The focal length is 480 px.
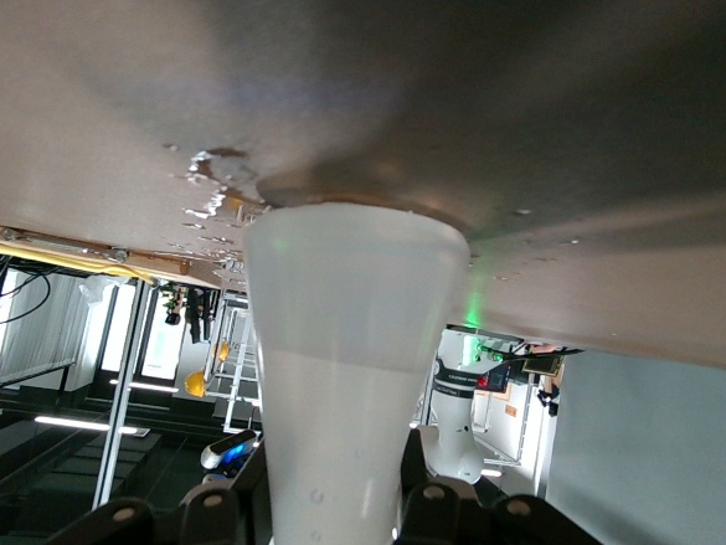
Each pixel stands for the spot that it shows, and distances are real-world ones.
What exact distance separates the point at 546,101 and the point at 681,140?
0.02 metres

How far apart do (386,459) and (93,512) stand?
67 mm

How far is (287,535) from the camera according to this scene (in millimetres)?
116

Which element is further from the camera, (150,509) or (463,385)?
(463,385)

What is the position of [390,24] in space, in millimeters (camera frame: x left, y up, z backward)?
(-3, 27, -52)

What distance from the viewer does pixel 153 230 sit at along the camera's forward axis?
28.1 cm

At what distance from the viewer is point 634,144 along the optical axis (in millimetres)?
69

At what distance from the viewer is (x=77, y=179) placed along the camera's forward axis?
16.8cm

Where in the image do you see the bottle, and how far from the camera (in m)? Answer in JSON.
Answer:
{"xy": [345, 375], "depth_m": 0.111}

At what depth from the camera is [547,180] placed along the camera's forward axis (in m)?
0.09

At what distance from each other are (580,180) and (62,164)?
146 millimetres

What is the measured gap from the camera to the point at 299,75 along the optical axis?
66 mm

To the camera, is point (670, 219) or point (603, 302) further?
point (603, 302)

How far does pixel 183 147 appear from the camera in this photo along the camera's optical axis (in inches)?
4.25

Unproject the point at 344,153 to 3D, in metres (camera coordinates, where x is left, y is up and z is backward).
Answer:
(0.004, 0.023, -0.094)

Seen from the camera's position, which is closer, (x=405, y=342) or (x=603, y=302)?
(x=405, y=342)

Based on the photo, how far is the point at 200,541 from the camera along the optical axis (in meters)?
0.10

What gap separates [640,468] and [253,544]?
1.83 meters
